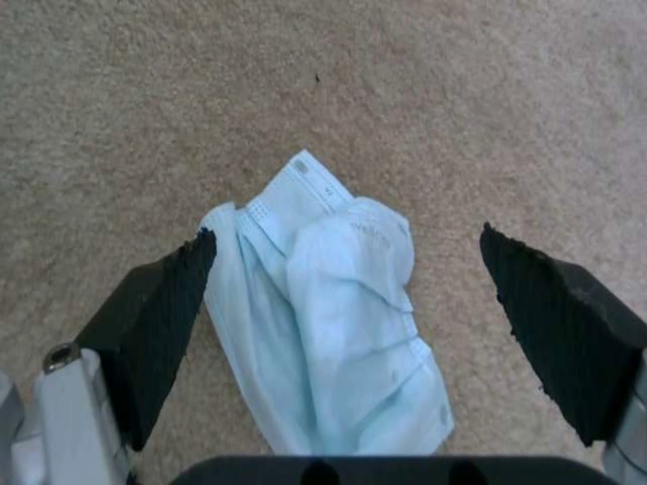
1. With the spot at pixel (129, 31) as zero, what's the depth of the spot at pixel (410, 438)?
-0.033 meters
